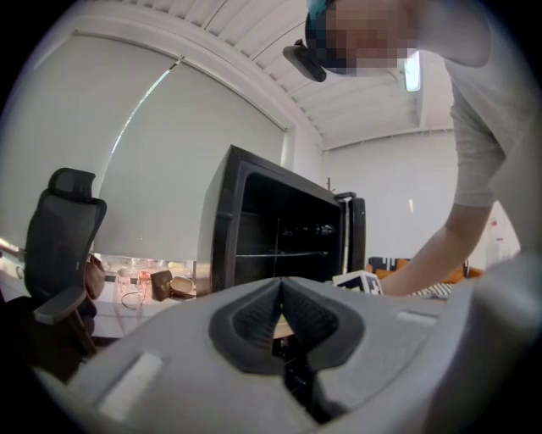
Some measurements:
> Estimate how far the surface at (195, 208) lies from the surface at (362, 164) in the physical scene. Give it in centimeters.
about 266.8 cm
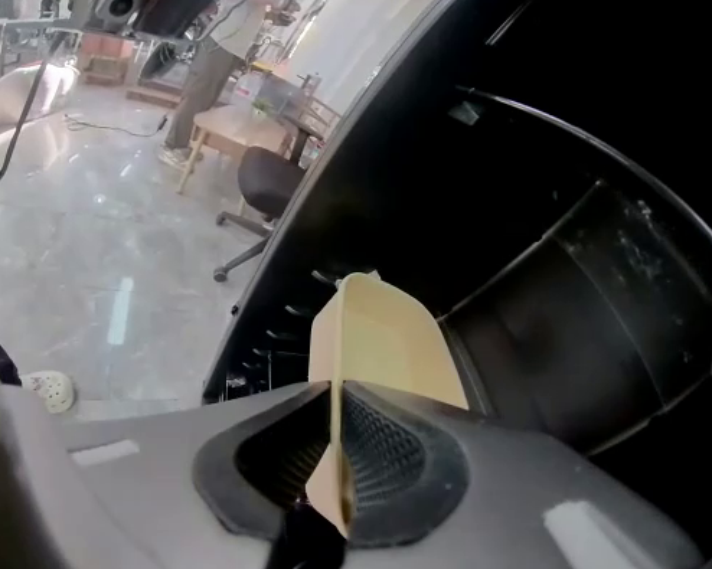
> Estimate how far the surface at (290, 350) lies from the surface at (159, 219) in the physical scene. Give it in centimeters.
about 107.3 cm
